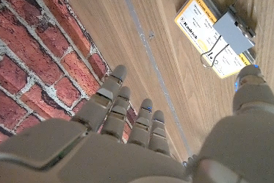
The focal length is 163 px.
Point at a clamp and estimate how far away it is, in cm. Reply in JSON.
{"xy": [234, 29], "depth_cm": 20.4}
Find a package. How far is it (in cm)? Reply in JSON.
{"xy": [205, 31], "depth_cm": 24.5}
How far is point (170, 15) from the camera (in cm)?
28.4
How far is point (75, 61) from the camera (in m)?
0.521
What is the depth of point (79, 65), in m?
0.531
